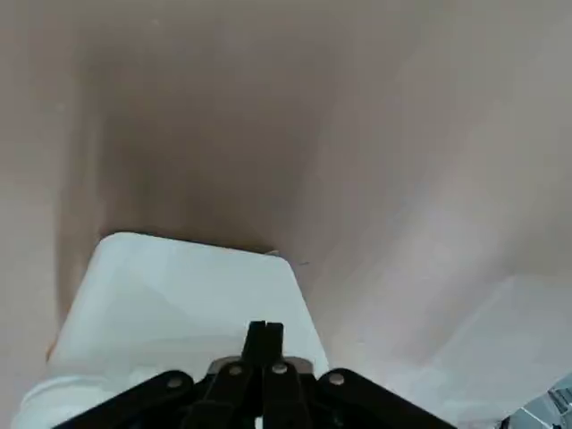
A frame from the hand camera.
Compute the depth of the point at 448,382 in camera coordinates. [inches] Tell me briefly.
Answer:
Approximately 18.3 inches.
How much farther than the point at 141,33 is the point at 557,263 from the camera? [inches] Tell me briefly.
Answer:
Around 7.2 inches, I think.
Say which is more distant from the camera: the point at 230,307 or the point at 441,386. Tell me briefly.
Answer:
The point at 441,386.
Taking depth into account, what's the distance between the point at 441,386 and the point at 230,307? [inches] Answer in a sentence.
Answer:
My estimate is 16.3 inches.
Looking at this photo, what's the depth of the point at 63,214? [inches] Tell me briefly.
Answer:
Close to 8.0 inches.
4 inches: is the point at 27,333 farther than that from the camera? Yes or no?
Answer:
yes
